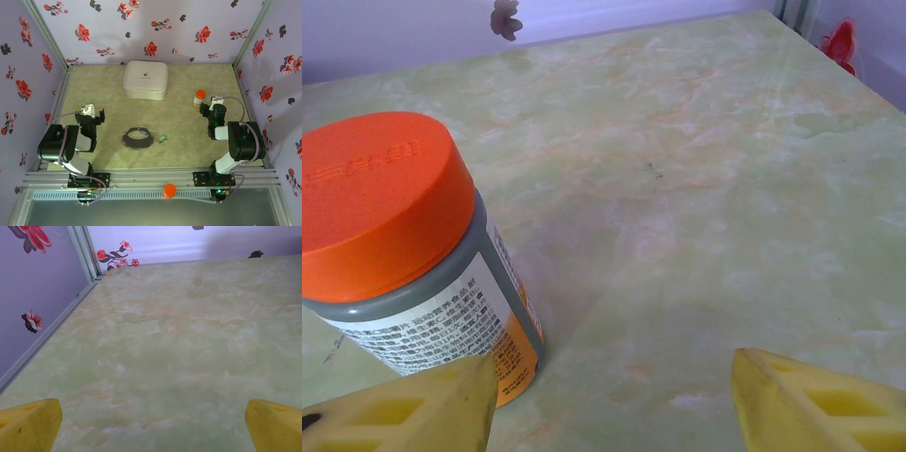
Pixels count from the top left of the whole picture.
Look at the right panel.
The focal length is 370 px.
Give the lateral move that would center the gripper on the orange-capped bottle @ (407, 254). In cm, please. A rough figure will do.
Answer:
left 5
